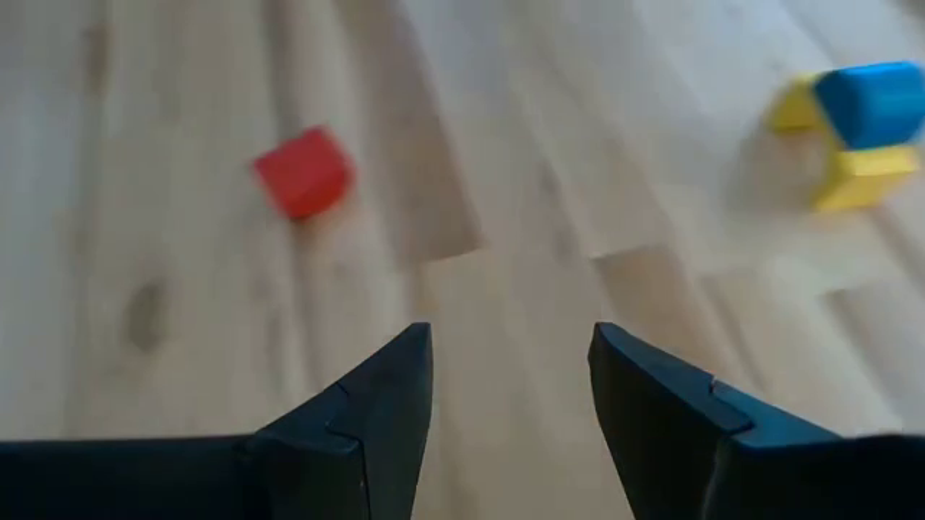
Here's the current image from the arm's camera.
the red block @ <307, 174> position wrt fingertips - 84 mm to the left, 18 mm up, 114 mm forward
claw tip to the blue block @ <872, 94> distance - 194 mm
